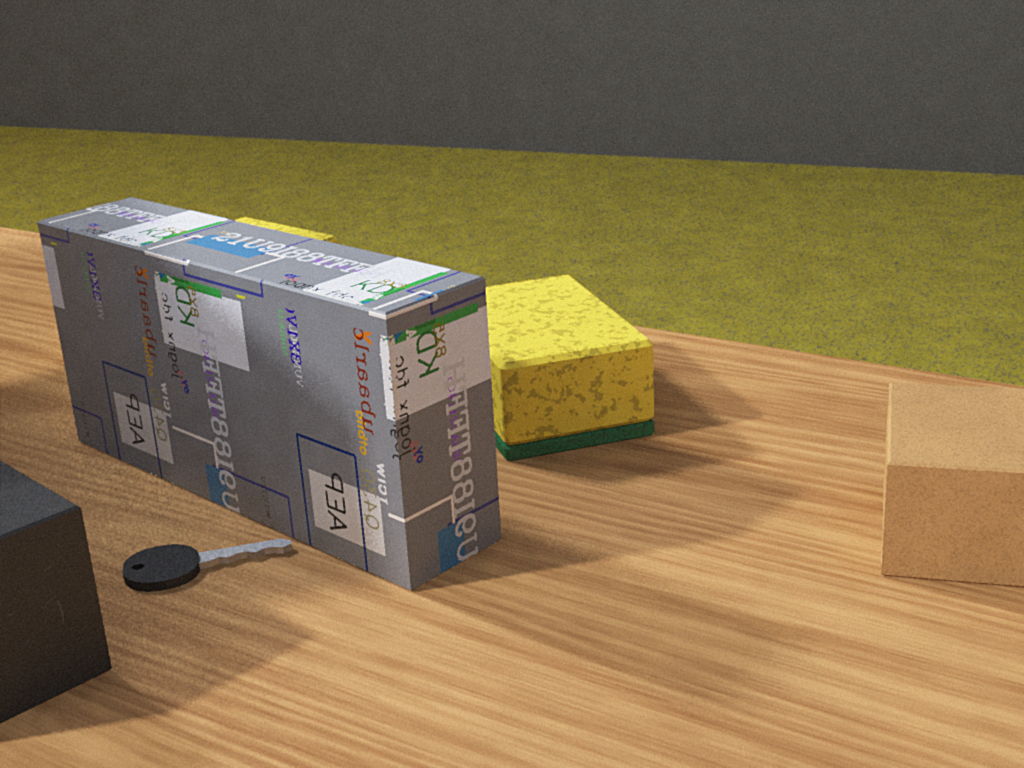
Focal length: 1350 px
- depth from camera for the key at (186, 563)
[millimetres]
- I'd estimate 429 millimetres.
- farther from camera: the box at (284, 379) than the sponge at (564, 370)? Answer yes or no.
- No
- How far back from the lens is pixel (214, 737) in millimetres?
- I'd estimate 349 millimetres.
